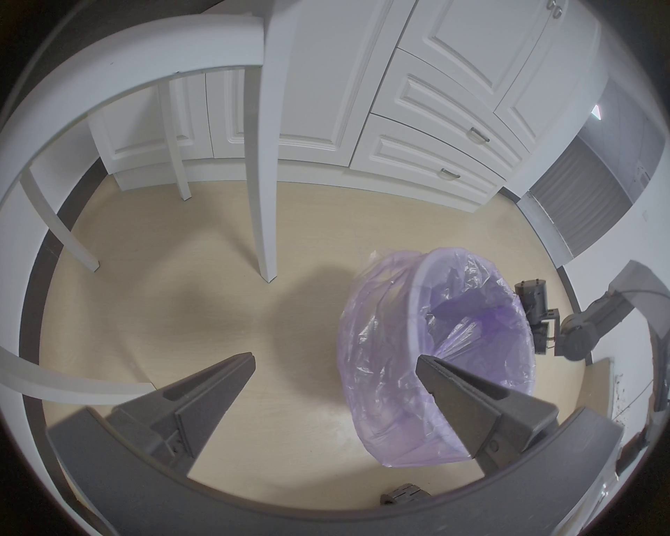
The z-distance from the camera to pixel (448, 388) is 6.0 cm.
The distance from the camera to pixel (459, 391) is 5.3 cm.
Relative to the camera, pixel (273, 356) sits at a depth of 30.0 cm.
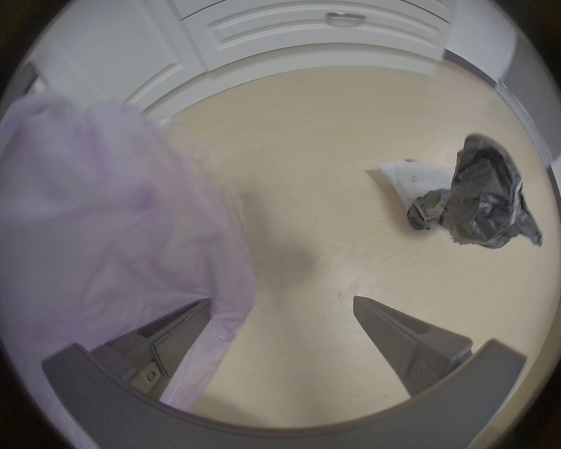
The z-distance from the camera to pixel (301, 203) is 21.8 cm.
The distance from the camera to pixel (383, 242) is 18.0 cm.
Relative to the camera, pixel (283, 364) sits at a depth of 15.7 cm.
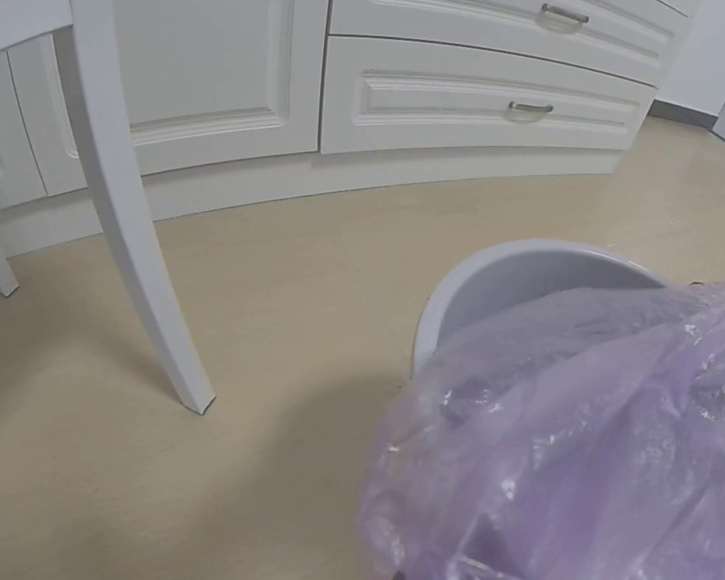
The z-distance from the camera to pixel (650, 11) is 59.5 cm.
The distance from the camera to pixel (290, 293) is 53.6 cm.
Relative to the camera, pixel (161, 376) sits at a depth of 43.5 cm.
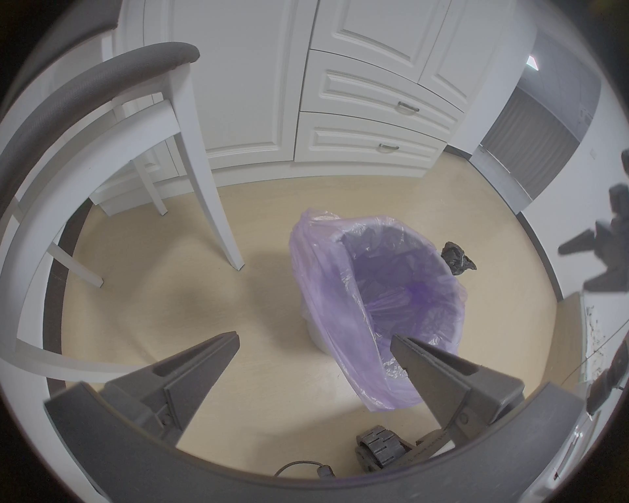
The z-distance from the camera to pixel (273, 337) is 35.5 cm.
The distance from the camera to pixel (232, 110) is 34.9 cm.
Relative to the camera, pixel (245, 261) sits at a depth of 43.8 cm.
